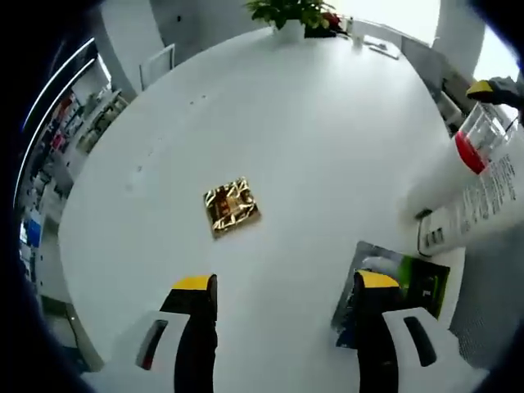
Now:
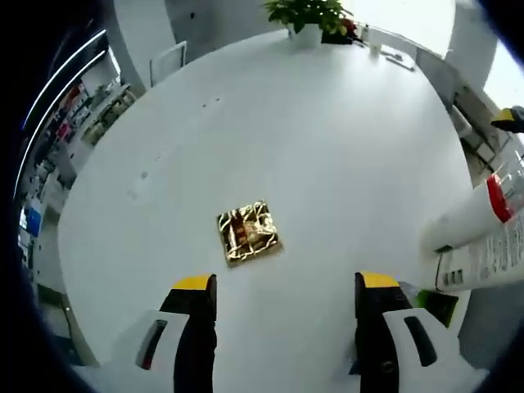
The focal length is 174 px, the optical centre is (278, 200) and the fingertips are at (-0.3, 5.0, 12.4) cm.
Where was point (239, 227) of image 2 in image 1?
[223, 201]
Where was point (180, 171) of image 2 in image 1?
[171, 161]
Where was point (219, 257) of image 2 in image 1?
[205, 230]
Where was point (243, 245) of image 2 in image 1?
[226, 217]
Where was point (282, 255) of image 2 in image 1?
[261, 224]
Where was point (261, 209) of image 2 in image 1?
[242, 185]
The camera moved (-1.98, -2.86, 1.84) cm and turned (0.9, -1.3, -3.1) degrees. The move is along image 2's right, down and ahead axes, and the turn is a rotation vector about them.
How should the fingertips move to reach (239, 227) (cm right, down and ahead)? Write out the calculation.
Match in image 1: (223, 201)
Lens distortion: small
With the camera's turn undone = (223, 201) rotated by (-0.9, 1.3, 3.1) degrees = (227, 201)
Disparity in y = 201 - 227 = -26 px
Pixels from centre = 201 - 200 = 1 px
Depth = (focal length × move down - pixels from centre × move ahead) / disparity = (174 × (-2.86) - 1 × 1.84) / (-26) = (-497.64 - 1.84) / (-26) = -499.48 / (-26) = 19.2 cm
Right of the camera = (x - centre x) × depth / focal length = (239 - 278) × 19.2 / 174 = -4.3 cm
Down from the camera = (y - centre y) × depth / focal length = (227 - 200) × 19.2 / 174 = 3.0 cm
Offset = (right, down, depth) - fingertips = (-4.3, 3.0, 19.2) - (-0.3, 5.0, 12.4) = (-4.0, -2.0, 6.8) cm
Between the fingers? no
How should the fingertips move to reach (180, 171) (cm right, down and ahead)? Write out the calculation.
Match in image 1: (171, 161)
Lens distortion: too large to triangulate
Estimated depth ≈ 23.7 cm
Right of the camera ≈ -15.3 cm
Down from the camera ≈ -4.6 cm
Offset = (right, down, depth) - fingertips = (-15.3, -4.6, 23.7) - (-0.3, 5.0, 12.4) = (-15.0, -9.6, 11.3) cm
Between the fingers? no
